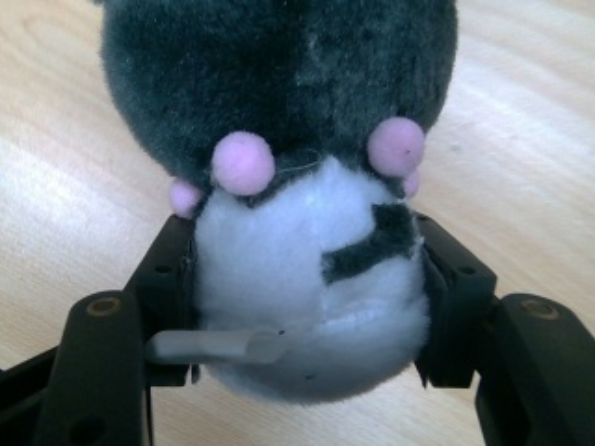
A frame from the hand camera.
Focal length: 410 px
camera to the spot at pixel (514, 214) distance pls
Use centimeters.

17.4

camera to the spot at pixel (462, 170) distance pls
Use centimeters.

17.1

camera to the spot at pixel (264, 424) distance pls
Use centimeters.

17.7

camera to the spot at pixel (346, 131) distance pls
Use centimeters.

5.8

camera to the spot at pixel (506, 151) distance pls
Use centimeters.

17.1

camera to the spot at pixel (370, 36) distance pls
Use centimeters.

5.5

